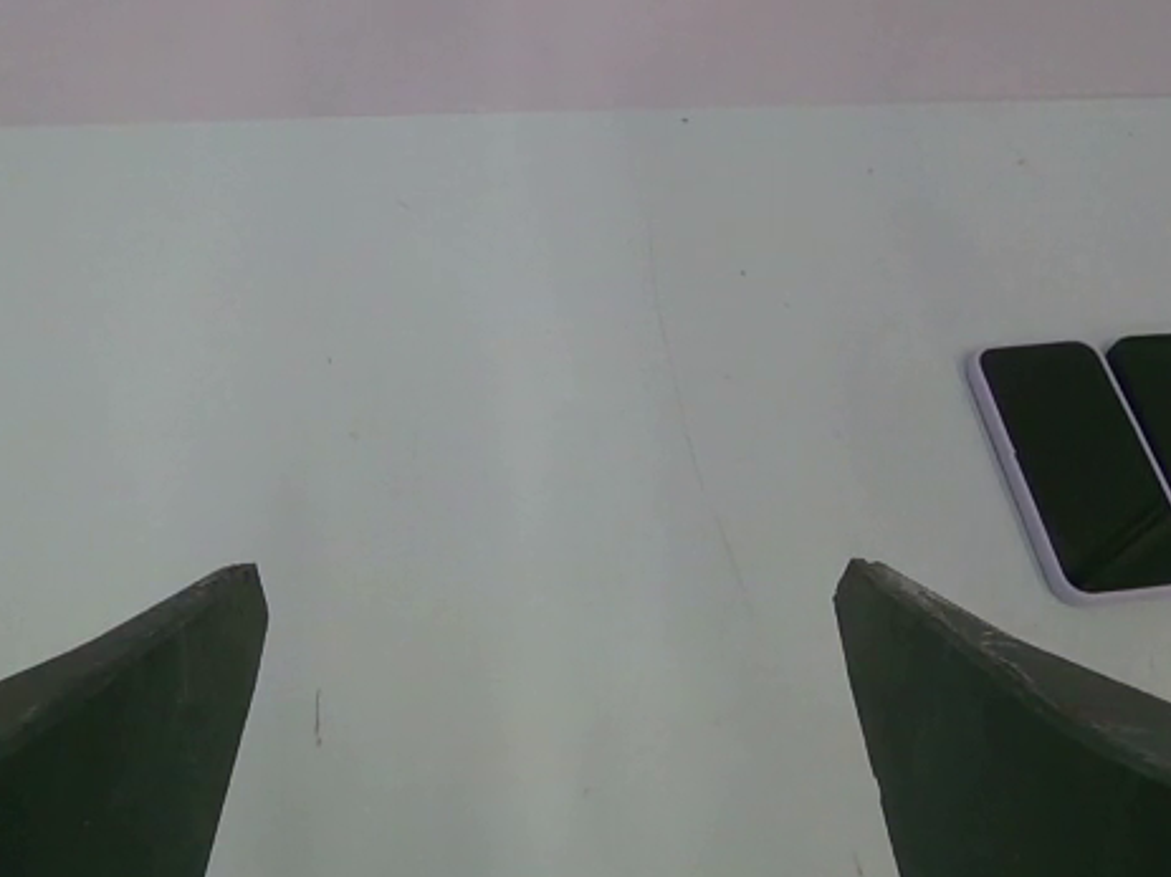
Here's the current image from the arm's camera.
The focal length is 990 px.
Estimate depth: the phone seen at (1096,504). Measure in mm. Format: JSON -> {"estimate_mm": 493}
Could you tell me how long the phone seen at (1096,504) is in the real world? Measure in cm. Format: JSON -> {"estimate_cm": 14.4}
